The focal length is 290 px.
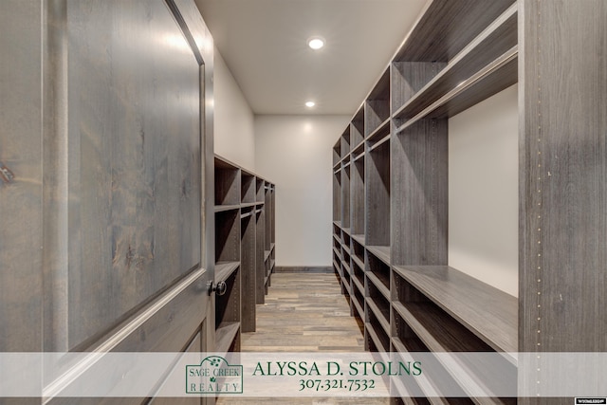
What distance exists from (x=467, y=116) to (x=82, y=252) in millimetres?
1712

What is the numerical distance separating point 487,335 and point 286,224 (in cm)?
404

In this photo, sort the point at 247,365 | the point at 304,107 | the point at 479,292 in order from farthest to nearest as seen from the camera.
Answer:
the point at 304,107 → the point at 247,365 → the point at 479,292

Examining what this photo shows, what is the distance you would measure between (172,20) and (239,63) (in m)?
2.37

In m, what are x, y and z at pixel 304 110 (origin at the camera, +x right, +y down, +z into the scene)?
(0.02, -1.46, 4.58)

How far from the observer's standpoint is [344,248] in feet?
12.0

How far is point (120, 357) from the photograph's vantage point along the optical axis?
56 cm

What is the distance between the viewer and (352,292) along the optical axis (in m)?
3.07

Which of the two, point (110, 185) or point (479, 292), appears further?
point (479, 292)

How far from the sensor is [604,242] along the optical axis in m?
0.68

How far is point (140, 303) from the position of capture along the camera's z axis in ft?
2.12

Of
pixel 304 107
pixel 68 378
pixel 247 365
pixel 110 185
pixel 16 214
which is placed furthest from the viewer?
pixel 304 107

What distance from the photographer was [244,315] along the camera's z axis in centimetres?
260

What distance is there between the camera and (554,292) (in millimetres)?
694

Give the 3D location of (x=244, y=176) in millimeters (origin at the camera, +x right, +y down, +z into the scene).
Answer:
(-565, -244, 2742)

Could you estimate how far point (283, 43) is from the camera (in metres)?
2.58

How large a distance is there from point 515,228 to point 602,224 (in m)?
0.55

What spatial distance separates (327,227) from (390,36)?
118 inches

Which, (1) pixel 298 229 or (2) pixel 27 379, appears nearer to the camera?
(2) pixel 27 379

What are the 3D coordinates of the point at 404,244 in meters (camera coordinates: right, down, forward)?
(0.60, 0.25, 1.71)

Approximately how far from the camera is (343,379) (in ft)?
6.52

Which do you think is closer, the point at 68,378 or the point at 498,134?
the point at 68,378

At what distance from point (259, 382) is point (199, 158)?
164 cm
